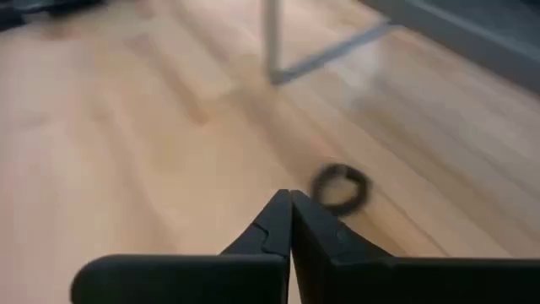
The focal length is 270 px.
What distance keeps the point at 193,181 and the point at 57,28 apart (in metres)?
0.355

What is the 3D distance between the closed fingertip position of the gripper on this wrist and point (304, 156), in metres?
0.140

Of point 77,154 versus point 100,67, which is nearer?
point 77,154

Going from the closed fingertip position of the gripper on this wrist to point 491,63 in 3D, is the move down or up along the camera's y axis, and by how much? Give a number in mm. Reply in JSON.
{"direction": "up", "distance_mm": 58}

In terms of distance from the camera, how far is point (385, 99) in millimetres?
284

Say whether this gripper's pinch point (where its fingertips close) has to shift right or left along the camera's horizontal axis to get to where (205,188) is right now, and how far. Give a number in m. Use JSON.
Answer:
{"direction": "left", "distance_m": 0.063}

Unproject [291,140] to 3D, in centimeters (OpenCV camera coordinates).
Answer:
(2.2, -1.2, 25.8)

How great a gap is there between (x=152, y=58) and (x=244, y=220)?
248 mm

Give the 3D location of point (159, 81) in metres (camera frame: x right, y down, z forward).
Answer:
(-0.125, -0.083, 0.315)

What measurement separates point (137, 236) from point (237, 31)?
0.932 feet

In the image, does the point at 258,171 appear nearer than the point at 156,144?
Yes

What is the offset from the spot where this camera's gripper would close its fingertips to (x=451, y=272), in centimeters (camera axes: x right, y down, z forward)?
(1.3, -0.4, -7.5)

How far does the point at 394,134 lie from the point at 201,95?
0.202 metres

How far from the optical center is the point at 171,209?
8.74 inches

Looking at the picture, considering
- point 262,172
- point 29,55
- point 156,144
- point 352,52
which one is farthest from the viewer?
point 29,55

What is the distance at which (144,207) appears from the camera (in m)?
0.224

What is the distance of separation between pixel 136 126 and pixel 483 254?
1.034ft

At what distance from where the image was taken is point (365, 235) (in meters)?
0.204

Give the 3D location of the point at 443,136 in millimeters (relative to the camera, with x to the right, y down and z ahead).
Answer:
(164, -16, 253)

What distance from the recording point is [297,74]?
30.9 centimetres

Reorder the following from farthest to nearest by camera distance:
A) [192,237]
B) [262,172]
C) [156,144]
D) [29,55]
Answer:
1. [29,55]
2. [156,144]
3. [262,172]
4. [192,237]

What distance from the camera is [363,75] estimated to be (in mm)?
307

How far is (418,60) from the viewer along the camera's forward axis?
31.8 cm

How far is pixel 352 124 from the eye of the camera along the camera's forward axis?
10.46 inches

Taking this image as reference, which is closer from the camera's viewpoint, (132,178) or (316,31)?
(132,178)

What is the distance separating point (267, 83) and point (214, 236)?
0.580 ft

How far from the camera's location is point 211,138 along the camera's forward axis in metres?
0.263
